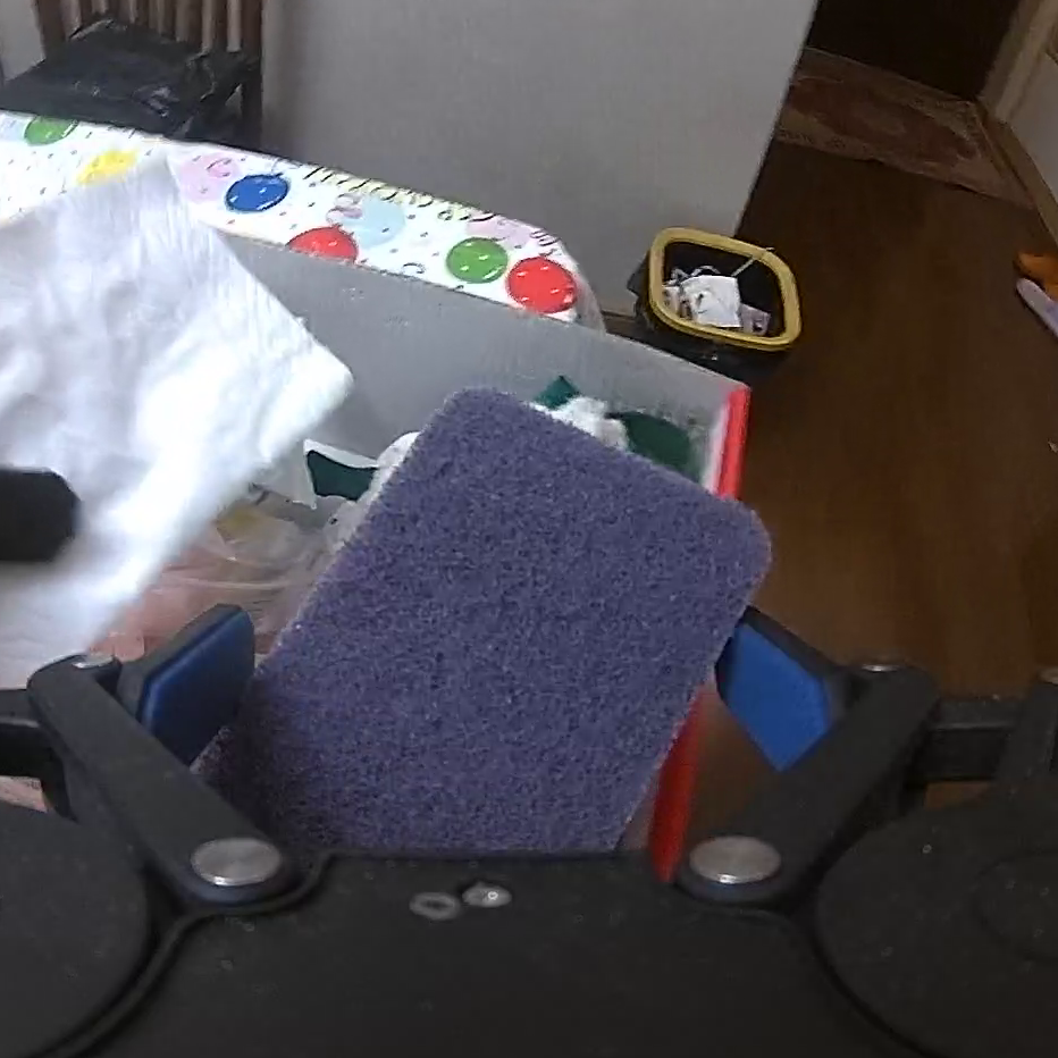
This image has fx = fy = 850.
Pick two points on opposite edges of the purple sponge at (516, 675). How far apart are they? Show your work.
True span ≈ 6.2 cm
Edge pixels: (326, 574), (664, 755)
Apparent span = √((664 − 326)² + (755 − 574)²) = 383 px
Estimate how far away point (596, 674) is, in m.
0.123
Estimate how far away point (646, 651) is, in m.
0.126
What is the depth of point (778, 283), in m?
1.226
